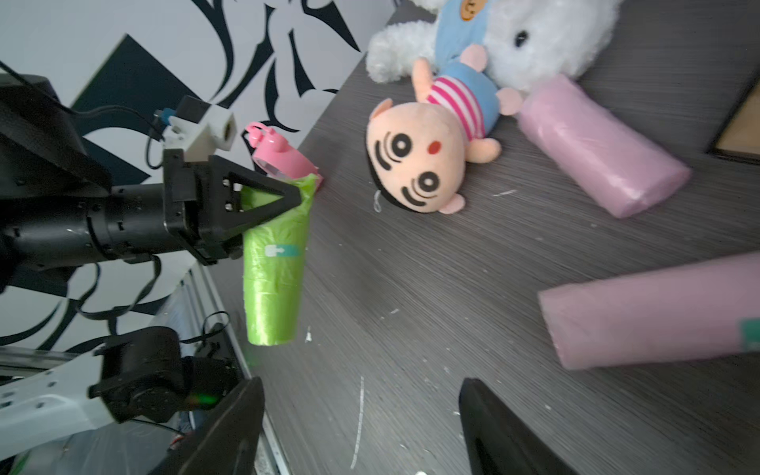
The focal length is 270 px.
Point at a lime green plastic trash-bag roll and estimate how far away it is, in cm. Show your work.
Location: (275, 241)
Edges: (244, 254), (304, 262)
Span in the image = √((304 − 244)² + (262 − 254)²) = 61 px
Real span ≈ 5.5 cm
Distance = focal length × real span / span in the image = 270 × 5.5 / 61 = 24.3 cm
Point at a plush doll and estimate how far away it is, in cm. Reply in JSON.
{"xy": [426, 135], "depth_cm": 26.6}
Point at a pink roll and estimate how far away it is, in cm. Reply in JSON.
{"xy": [621, 169], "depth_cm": 20.8}
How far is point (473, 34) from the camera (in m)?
0.30
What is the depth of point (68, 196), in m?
0.20
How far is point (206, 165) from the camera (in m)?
0.23
